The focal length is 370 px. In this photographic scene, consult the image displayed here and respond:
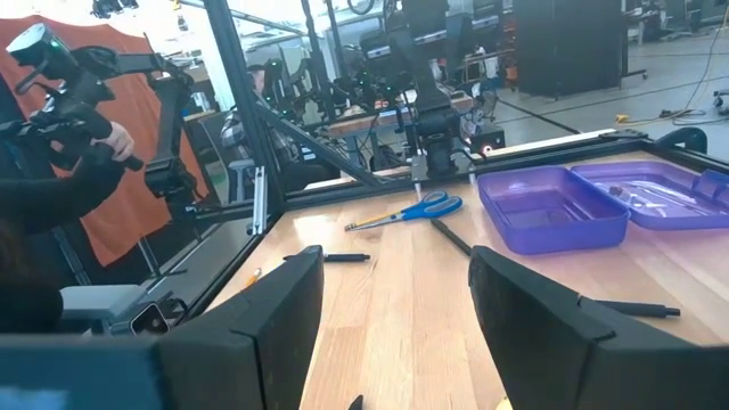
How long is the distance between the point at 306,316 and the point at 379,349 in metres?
0.283

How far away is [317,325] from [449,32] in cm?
48.6

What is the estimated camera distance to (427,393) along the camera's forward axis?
0.291 meters

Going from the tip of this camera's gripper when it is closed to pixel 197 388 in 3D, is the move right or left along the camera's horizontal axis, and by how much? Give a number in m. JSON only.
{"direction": "left", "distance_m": 0.030}

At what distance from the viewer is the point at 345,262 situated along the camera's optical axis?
0.527 meters

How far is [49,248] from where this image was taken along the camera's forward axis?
1.967 m

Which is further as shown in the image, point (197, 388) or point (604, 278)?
point (604, 278)

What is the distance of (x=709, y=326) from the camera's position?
0.289 m

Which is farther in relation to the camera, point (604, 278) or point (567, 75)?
point (567, 75)

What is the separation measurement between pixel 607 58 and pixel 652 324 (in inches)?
210.99

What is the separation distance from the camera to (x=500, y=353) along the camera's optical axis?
0.087m

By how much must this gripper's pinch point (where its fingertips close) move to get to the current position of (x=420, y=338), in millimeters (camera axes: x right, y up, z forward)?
(44, -108, 240)

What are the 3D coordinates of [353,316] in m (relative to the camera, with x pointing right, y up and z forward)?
(-0.011, -0.121, 0.406)

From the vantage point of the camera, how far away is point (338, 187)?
0.817 m

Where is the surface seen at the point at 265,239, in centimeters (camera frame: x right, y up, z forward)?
(-17.8, -6.3, 67.8)

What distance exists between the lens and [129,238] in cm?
246.5

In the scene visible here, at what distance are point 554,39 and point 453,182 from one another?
187.62 inches

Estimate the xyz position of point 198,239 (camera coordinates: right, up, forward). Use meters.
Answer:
(-1.421, -0.300, 3.193)

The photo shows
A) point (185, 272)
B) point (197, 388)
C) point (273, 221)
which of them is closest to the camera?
point (197, 388)

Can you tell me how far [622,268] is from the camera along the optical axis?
1.235 feet

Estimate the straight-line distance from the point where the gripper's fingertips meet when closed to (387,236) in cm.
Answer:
47.0

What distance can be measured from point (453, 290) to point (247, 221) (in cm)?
52.5

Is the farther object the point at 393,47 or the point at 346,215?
the point at 346,215

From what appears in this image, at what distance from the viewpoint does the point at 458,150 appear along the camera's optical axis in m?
0.747

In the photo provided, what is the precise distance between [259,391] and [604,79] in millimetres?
5651

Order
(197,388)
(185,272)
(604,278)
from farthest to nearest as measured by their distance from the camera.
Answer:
(185,272)
(604,278)
(197,388)

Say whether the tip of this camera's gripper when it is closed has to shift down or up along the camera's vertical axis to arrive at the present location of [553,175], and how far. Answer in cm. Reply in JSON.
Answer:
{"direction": "up", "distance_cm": 6.6}
